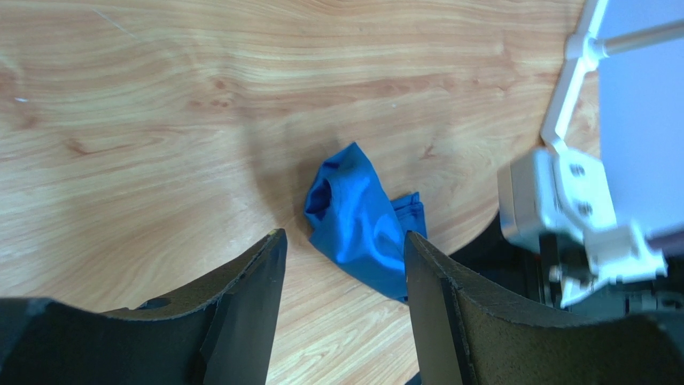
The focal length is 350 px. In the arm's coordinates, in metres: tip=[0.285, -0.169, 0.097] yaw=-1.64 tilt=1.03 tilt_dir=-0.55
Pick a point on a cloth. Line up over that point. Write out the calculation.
Cloth: at (362, 223)
Going straight down, the gripper lands at: (258, 223)
Error right in the picture: about 0.046 m
Error up in the picture: about 0.001 m
Picture right, in the arm's axes = (cos(yaw), sin(yaw)) = (cos(-1.64), sin(-1.64)) = (-0.069, -0.998)
Picture up, in the arm's axes = (-sin(yaw), cos(yaw)) = (0.998, -0.069)
Move = error right * picture right + error up * picture up = 0.046 * (-0.069, -0.998) + 0.001 * (0.998, -0.069) = (-0.002, -0.046) m
Goal = tip + move = (0.285, -0.169) + (-0.002, -0.046) = (0.283, -0.215) m
Length of the move = sqrt((-0.002)^2 + (-0.046)^2) = 0.046 m
Lined up before the move (within 0.02 m)? 0.046 >= 0.02, so no
